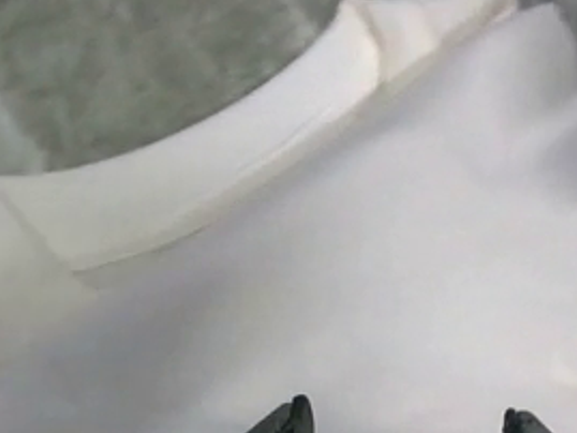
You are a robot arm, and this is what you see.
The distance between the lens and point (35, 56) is 26.9 cm.
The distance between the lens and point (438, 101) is 31.0 cm.
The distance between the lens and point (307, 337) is 27.1 cm.
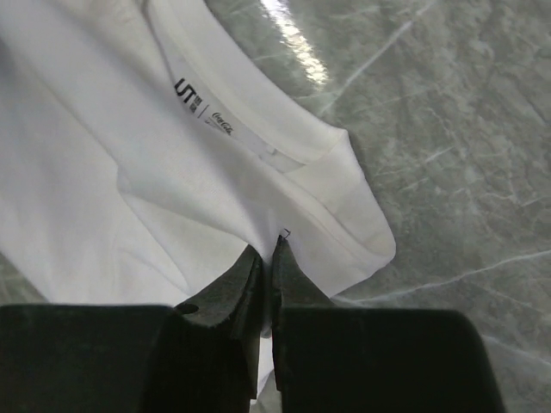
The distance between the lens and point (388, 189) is 20.1 cm.
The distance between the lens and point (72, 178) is 22.6 cm.
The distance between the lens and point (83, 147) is 21.8 cm.
